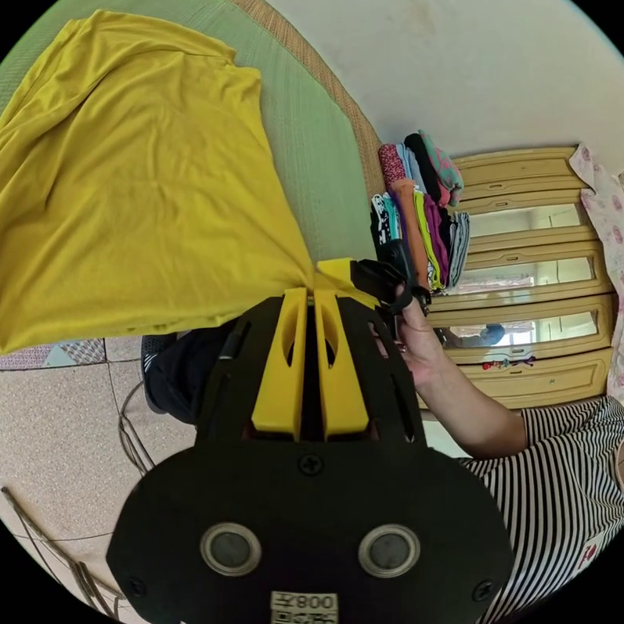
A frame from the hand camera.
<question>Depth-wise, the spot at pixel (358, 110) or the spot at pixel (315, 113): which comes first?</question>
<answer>Going with the spot at pixel (315, 113).</answer>
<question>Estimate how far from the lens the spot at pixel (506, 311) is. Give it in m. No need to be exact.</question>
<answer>I'd estimate 1.17 meters.</answer>
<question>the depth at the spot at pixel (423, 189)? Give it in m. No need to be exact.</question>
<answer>I'd say 0.98 meters.</answer>
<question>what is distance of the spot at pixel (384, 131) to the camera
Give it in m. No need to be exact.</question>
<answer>I'd say 1.04 meters.</answer>
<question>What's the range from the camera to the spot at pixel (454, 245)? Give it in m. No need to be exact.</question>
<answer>The camera is 0.96 meters from the spot at pixel (454, 245).</answer>
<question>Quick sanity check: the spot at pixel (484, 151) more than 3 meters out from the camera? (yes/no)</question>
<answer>no</answer>
